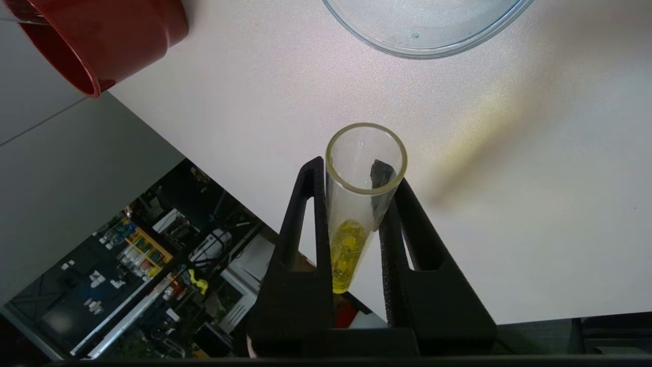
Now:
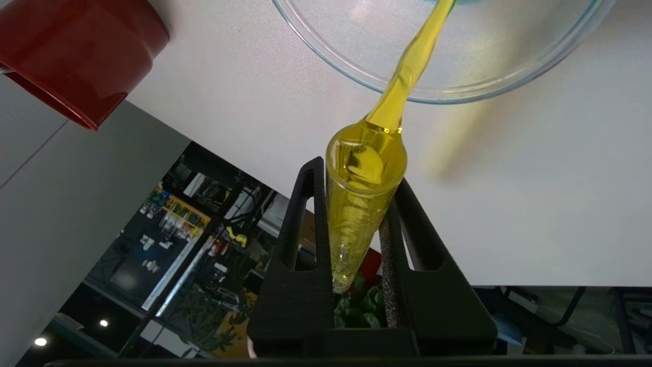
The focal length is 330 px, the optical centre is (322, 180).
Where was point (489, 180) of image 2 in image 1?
[467, 186]
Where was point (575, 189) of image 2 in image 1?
[544, 192]
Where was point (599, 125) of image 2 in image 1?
[563, 117]
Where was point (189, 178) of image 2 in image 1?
[159, 216]
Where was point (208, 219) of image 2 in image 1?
[170, 257]
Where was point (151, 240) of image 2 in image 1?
[101, 278]
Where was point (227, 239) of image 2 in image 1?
[187, 283]
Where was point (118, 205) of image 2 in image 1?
[83, 216]
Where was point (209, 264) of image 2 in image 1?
[161, 309]
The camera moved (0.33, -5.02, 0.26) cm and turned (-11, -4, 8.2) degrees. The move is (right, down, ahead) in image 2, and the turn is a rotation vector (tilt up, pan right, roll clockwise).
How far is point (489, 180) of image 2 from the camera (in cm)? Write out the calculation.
Same point in image 1: (467, 186)
Lens distortion: small
Without the rotation = (467, 186) rotated by (11, 4, -8.2) degrees = (494, 97)
Parallax in y = 97 − 180 = -83 px
Pixels from centre = 97 − 180 = -83 px
Depth = (focal length × move down − pixels from centre × move ahead) ÷ parallax = (330 × (-5.02) − (-83) × 0.26) ÷ (-83) = (-1656.6 − (-21.58)) ÷ (-83) = -1635.02 ÷ (-83) = 19.7 cm
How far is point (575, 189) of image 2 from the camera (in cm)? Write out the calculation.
Same point in image 1: (544, 192)
Lens distortion: small
Without the rotation = (544, 192) rotated by (11, 4, -8.2) degrees = (579, 91)
Parallax in y = 91 − 189 = -98 px
Pixels from centre = 91 − 180 = -89 px
Depth = (focal length × move down − pixels from centre × move ahead) ÷ parallax = (330 × (-5.02) − (-89) × 0.26) ÷ (-98) = (-1656.6 − (-23.14)) ÷ (-98) = -1633.46 ÷ (-98) = 16.7 cm
